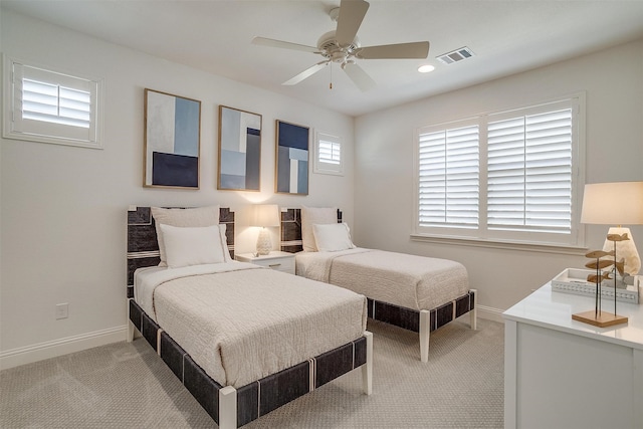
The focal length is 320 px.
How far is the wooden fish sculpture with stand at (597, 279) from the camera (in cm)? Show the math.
Endpoints: (599, 250), (599, 327)
True size ~ 33.5 cm
Apparent size = 327 - 250 = 77 px
Depth = focal length * true size / apparent size = 320 * 33.5 / 77 = 139.2 cm
